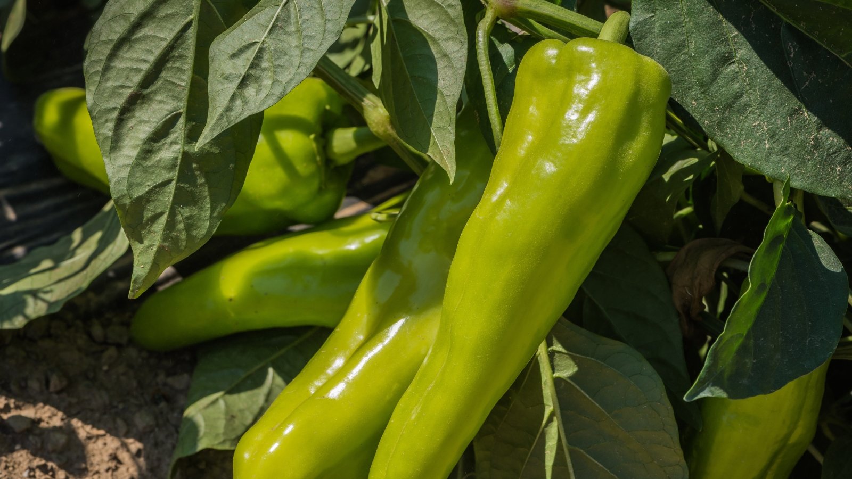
Please tell me how long the green pepper at pixel (530, 239) is. Answer in centimetres.
15.8
What is the true length of the pepper stem at pixel (488, 74), not its size in pixels in centimetres?
4.6
How far does the camera sit from the green pepper at pixel (530, 239) in centimetres?
33.5
Could you estimate how far the pepper stem at pixel (488, 74) is from the camera in centimetres?
35.8
